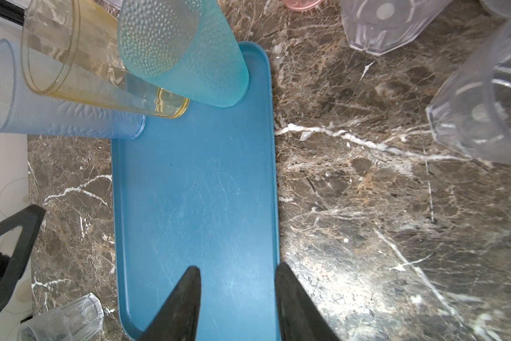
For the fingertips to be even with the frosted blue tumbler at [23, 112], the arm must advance 12.8 centimetres.
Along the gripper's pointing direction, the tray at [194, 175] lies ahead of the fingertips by 16.8 centimetres.
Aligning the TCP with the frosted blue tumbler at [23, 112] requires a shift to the left.
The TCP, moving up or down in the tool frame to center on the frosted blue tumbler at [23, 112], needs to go 4.2 centimetres up.
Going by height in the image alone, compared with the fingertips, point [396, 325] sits lower.
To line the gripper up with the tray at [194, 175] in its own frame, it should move 5.6 centimetres to the left and 4.6 centimetres down.
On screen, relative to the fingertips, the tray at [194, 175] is higher.
